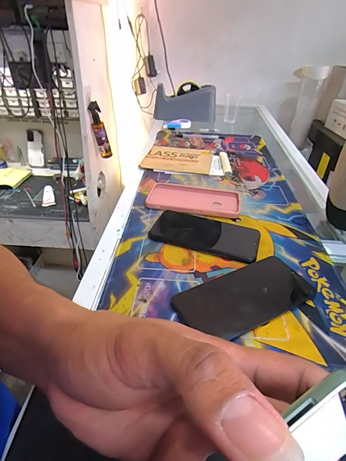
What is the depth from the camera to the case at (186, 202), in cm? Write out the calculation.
Edge pixels: (148, 194), (240, 206)
Real size across the view ≈ 16.8 cm
Size in the image = √((240 - 148)² + (206 - 194)²) = 93 px
Focal length ≈ 280 px
Depth = focal length × real size / size in the image = 280 × 16.8 / 93 = 50.6 cm
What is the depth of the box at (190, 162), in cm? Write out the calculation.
Edge pixels: (140, 161), (232, 169)
Real size across the view ≈ 21.6 cm
Size in the image = √((232 - 140)² + (169 - 161)²) = 92 px
Depth = focal length × real size / size in the image = 280 × 21.6 / 92 = 65.7 cm
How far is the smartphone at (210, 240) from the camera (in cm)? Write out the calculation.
Edge pixels: (153, 225), (258, 248)
Real size across the view ≈ 16.4 cm
Size in the image = √((258 - 153)² + (248 - 225)²) = 107 px
Depth = focal length × real size / size in the image = 280 × 16.4 / 107 = 42.9 cm
